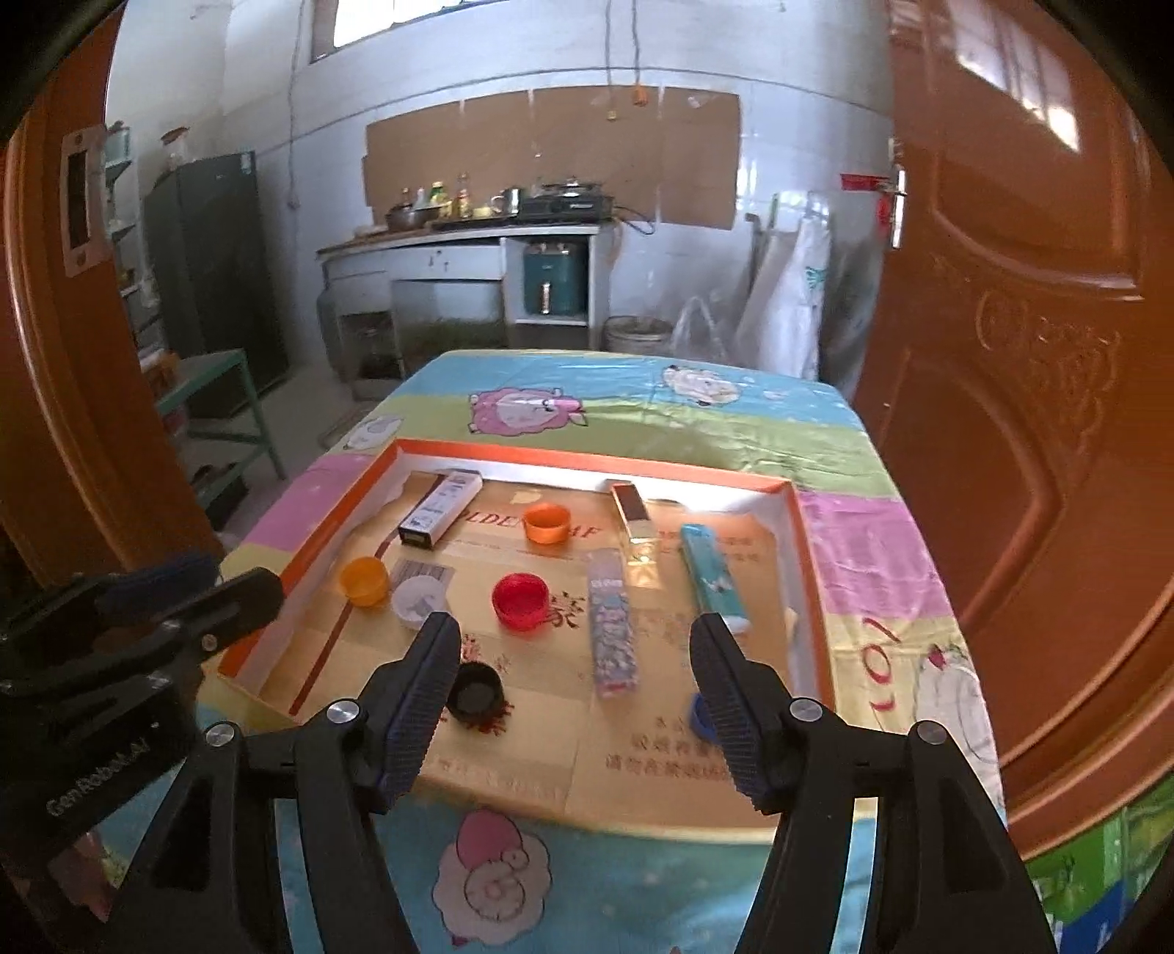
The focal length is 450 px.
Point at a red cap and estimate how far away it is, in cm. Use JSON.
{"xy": [519, 600], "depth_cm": 24.2}
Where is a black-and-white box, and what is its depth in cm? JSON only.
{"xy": [439, 508], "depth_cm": 29.0}
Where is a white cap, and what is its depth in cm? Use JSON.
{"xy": [420, 600], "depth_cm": 23.4}
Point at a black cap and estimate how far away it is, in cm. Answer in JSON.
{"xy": [475, 692], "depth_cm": 19.6}
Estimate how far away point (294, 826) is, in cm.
13.9
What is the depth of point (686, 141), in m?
1.414
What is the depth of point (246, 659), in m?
0.188
